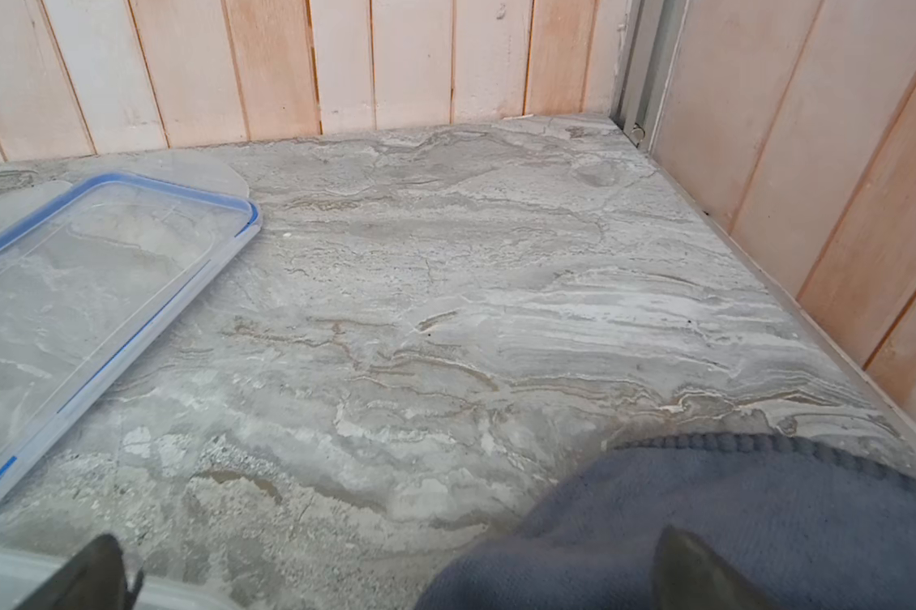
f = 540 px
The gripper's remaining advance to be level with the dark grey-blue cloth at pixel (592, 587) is 2.3 cm.
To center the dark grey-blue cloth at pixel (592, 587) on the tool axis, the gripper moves 4.7 cm to the right and 3.9 cm down.
